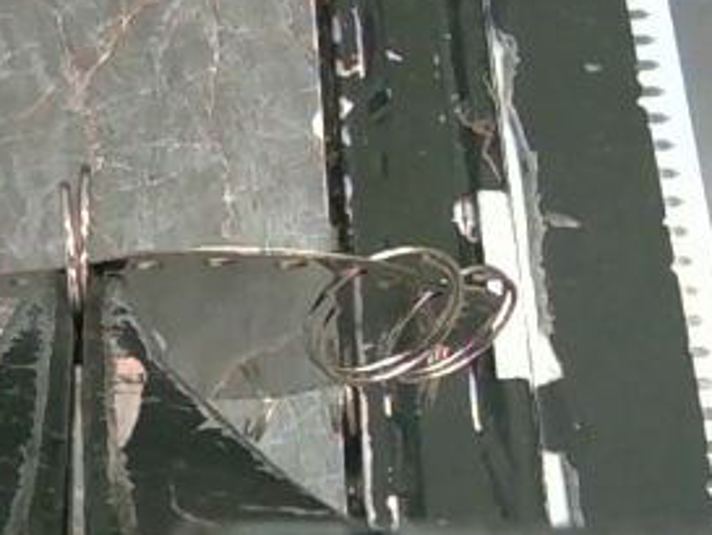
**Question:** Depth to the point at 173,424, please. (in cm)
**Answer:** 9.5 cm.

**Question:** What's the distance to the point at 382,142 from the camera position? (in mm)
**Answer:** 444 mm.

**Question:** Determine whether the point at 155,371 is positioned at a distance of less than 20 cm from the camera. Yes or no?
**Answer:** Yes.

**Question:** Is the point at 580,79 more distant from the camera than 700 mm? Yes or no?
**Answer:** No.

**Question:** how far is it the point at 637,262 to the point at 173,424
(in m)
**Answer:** 0.357 m.

